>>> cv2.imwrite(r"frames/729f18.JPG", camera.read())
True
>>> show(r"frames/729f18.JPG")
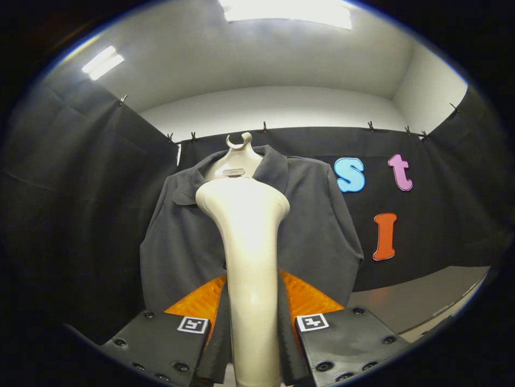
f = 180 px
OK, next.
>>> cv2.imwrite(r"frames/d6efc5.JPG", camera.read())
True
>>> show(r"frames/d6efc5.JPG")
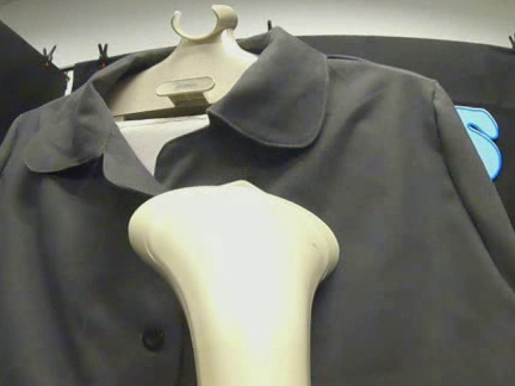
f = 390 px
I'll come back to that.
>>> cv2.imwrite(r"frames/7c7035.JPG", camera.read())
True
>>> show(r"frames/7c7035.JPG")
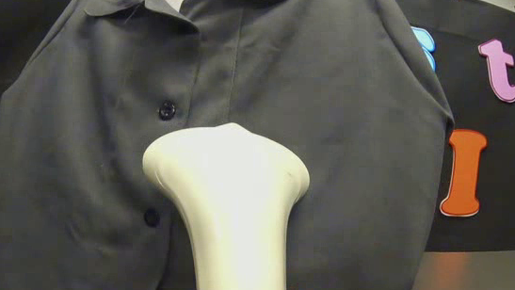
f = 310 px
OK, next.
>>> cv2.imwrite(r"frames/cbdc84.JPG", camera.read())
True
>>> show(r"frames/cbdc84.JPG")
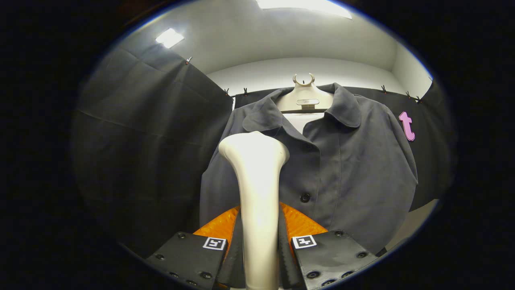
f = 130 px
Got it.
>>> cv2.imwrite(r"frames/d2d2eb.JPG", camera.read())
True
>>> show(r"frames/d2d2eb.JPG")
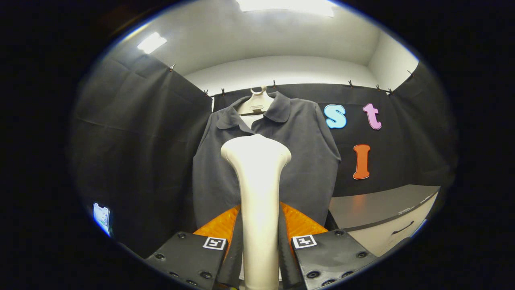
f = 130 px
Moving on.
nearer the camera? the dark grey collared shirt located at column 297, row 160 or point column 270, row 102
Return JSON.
{"result": "dark grey collared shirt located at column 297, row 160"}
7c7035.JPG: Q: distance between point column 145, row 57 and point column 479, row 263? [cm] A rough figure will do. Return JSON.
{"result_cm": 51}
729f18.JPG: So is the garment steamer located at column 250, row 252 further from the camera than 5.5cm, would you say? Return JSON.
{"result": true}
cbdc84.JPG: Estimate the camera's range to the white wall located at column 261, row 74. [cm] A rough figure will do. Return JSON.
{"result_cm": 213}
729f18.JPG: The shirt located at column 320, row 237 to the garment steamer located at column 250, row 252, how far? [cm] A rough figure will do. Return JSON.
{"result_cm": 21}
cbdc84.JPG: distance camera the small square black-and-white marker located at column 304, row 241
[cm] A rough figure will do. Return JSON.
{"result_cm": 6}
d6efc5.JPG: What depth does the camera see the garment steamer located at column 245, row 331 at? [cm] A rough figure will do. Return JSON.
{"result_cm": 12}
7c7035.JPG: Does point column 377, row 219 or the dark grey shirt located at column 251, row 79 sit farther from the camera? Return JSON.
{"result": "dark grey shirt located at column 251, row 79"}
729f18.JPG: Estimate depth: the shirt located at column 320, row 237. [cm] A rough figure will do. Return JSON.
{"result_cm": 29}
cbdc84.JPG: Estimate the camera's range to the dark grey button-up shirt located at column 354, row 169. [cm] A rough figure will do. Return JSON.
{"result_cm": 18}
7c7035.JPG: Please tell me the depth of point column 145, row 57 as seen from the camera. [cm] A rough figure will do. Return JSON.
{"result_cm": 27}
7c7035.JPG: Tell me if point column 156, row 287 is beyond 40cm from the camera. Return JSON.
{"result": false}
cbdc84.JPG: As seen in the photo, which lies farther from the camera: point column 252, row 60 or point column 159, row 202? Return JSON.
{"result": "point column 252, row 60"}
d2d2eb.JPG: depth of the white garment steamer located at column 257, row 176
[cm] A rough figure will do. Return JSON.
{"result_cm": 13}
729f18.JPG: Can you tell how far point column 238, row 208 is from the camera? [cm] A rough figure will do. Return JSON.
{"result_cm": 14}
